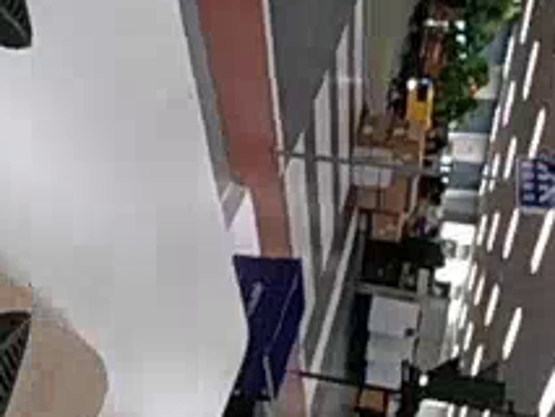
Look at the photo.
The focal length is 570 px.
Q: Along the camera's optical axis, how much farther is pixel [303, 63] than pixel [280, 303]? Reply in plain English.
A: 183 centimetres, approximately.
Q: Let me know how far beyond pixel [58, 410] pixel [363, 314] sits along the viewing direction. Reply in plain English.
A: About 869 centimetres.
Q: For this image, determine the depth of pixel [465, 220]. Reply in plain English.
A: 941 centimetres.
